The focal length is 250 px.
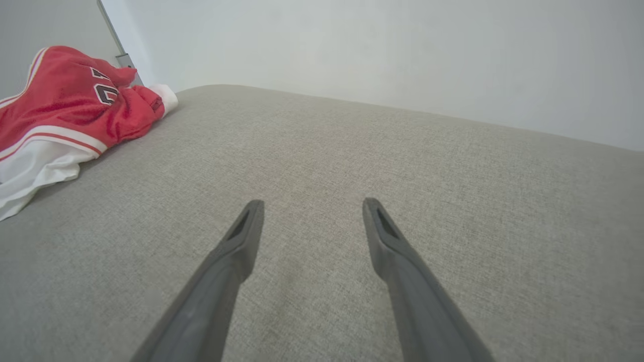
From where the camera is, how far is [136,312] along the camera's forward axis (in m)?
0.130

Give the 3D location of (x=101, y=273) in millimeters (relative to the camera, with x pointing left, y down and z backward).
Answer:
(138, 60, -150)

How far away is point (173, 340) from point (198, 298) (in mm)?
11

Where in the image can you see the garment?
[65,110]

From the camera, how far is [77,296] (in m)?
0.141

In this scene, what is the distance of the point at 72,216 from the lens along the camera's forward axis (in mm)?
193

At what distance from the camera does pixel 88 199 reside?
8.19 inches

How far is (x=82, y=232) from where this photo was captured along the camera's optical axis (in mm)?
179

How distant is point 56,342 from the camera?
121 mm

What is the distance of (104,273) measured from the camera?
150 mm

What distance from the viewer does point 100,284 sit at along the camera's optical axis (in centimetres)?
14.5

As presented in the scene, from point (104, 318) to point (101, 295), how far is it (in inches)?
0.62

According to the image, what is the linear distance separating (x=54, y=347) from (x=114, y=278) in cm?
4.2

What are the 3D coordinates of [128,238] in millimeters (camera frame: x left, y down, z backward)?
(135, 41, -169)
